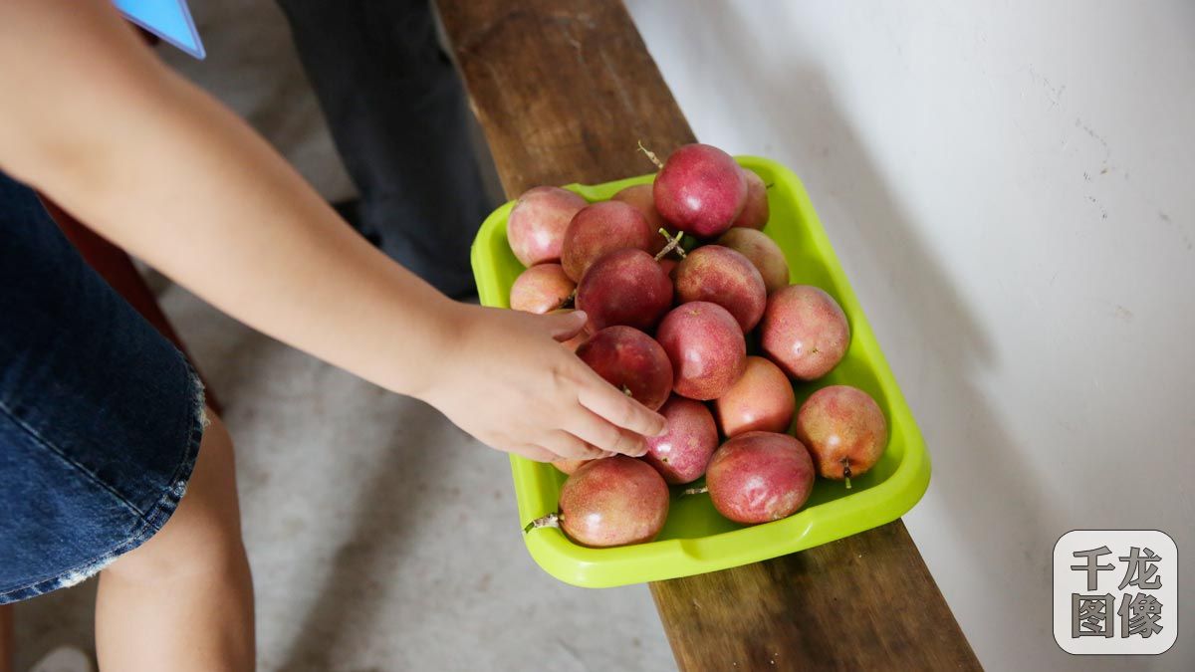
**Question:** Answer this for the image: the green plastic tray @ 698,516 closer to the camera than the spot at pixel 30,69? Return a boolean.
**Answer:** False

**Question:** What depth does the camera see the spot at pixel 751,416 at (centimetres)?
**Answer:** It's roughly 73.8cm from the lens.

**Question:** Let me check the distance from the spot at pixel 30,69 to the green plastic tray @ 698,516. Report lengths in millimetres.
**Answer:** Just about 441mm.

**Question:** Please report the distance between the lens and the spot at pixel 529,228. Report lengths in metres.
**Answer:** About 0.832m from the camera.

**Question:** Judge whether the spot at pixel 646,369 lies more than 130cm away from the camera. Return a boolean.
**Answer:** False

